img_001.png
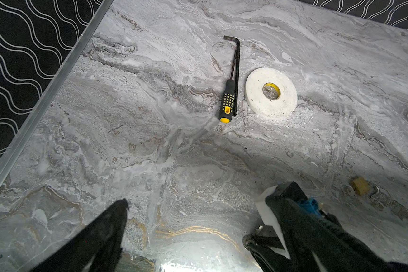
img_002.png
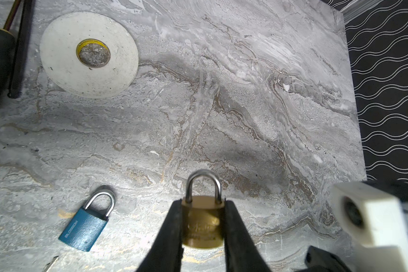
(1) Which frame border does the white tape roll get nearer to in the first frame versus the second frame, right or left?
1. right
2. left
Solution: 1.
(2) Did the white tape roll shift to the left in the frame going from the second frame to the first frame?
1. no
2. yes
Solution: 1.
